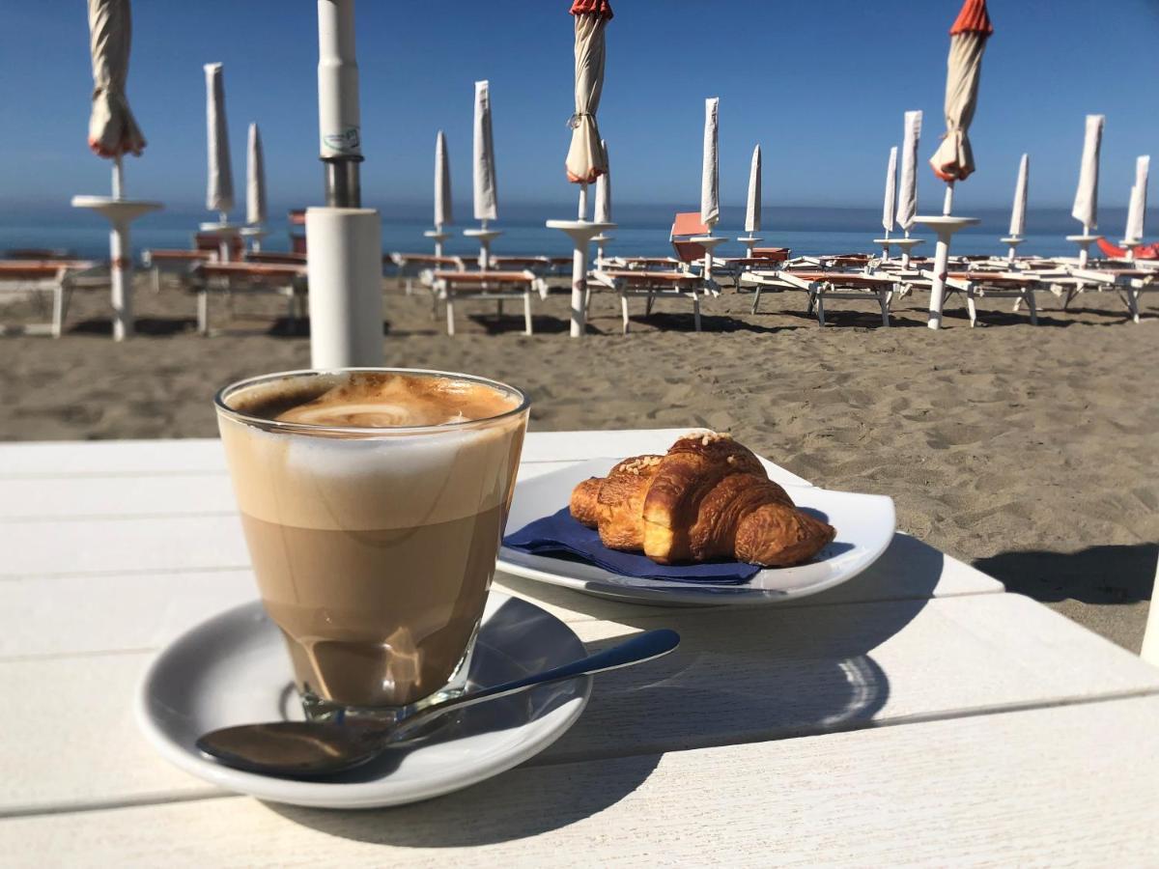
How much jaw opening does the glass of coffee @ (372, 521) require?
a. 5 inches
b. 3 inches
c. 2 inches
d. 7 inches
Answer: b
Is it the croissant @ (697, 506) or the glass of coffee @ (372, 521) that's farther from the camera?
a. the glass of coffee
b. the croissant
Answer: b
Give me the longest visible dimension of the metal spoon @ (375, 738).
a. 3 inches
b. 5 inches
Answer: b
Which object lies further away from the lens, the blue paper napkin @ (614, 561) or the metal spoon @ (375, 738)?
a. the blue paper napkin
b. the metal spoon
Answer: a
